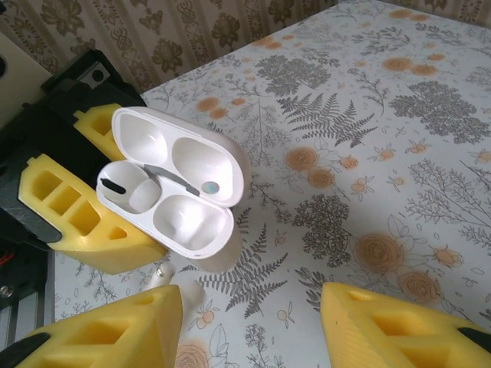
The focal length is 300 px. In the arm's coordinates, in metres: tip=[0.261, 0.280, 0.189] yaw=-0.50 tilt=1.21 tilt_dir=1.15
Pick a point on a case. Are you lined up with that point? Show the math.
Case: pixel (182, 172)
Spot straight below the gripper: below the image
Gap right in the image ≈ -0.017 m
Gap up in the image ≈ 0.035 m
Image right, in the arm's axes = (cos(yaw), sin(yaw)) = (cos(-0.50), sin(-0.50)) = (0.878, -0.479)
Image up, in the arm's axes = (-sin(yaw), cos(yaw)) = (0.479, 0.878)
Move = gap right * image right + gap up * image up = -0.017 * (0.878, -0.479) + 0.035 * (0.479, 0.878) = (0.002, 0.039) m
Target = tip + move = (0.261, 0.280) + (0.002, 0.039) = (0.263, 0.319) m
Length of the move = sqrt(0.002^2 + 0.039^2) = 0.039 m
Lined up (within 0.02 m)? 0.039 >= 0.02, so no
